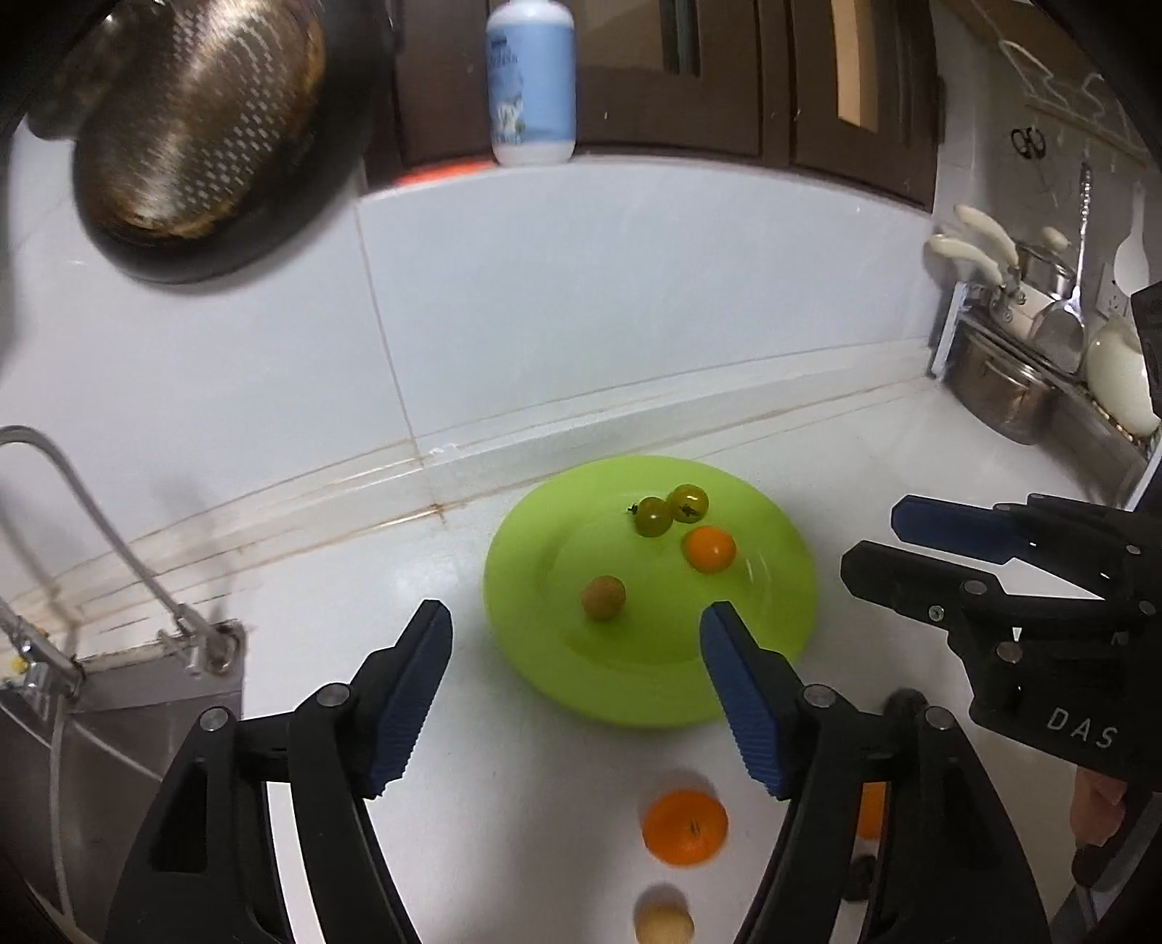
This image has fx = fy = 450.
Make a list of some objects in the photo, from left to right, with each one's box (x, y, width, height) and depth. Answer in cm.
green plate: [484, 456, 332, 272], 24.0 cm
yellow round fruit: [581, 575, 45, 46], 25.8 cm
green cherry tomato: [630, 497, 43, 40], 30.3 cm
green cherry tomato: [668, 484, 41, 40], 30.9 cm
yellow round fruit: [682, 526, 55, 48], 27.7 cm
dark round fruit: [882, 688, 47, 33], 18.2 cm

